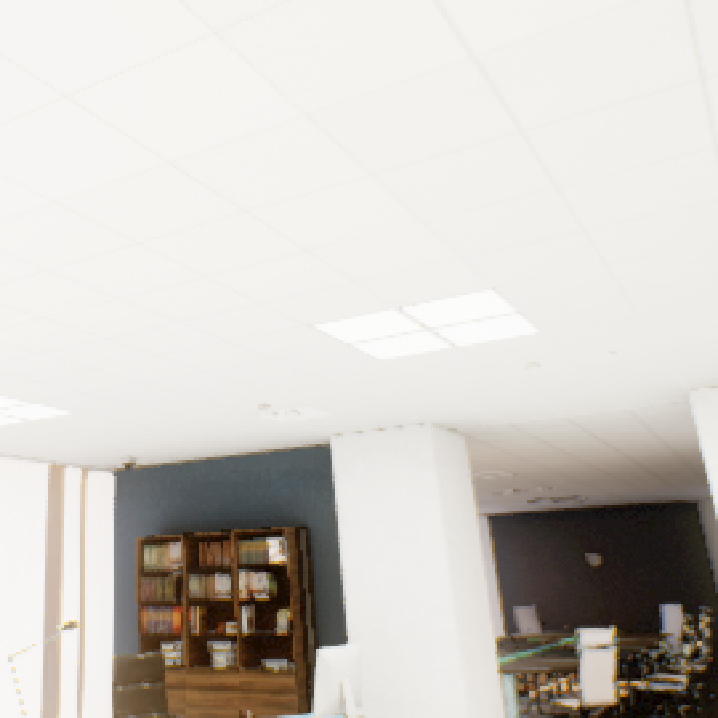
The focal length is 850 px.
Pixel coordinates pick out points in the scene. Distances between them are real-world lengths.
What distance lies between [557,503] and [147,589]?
35.7ft

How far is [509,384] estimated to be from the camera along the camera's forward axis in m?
6.57

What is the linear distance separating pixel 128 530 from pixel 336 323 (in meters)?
5.89

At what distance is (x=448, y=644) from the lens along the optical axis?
763cm

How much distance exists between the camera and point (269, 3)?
197 cm

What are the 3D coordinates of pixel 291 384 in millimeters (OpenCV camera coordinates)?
(-521, 154, 6042)

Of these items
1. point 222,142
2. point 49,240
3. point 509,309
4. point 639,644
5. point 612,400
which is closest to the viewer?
point 222,142

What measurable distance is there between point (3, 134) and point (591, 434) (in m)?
7.76

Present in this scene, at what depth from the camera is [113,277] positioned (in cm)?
366

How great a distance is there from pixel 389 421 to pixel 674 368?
7.73 ft

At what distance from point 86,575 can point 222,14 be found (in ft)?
29.3

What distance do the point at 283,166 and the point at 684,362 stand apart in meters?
4.25

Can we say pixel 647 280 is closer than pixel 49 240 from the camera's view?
No

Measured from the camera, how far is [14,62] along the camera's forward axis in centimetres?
204

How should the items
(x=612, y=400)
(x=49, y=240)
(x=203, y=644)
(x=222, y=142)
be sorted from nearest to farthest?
(x=222, y=142) → (x=49, y=240) → (x=612, y=400) → (x=203, y=644)

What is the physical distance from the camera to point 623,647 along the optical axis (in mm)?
13065

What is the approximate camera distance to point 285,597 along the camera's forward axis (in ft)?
28.4

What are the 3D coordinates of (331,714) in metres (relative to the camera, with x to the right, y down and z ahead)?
(-0.27, 2.45, 6.35)

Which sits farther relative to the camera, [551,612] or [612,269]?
[551,612]

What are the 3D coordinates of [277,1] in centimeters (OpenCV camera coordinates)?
(-20, -86, 196)

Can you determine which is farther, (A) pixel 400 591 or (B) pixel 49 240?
(A) pixel 400 591

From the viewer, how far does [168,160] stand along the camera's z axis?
105 inches

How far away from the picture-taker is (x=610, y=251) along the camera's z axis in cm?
396
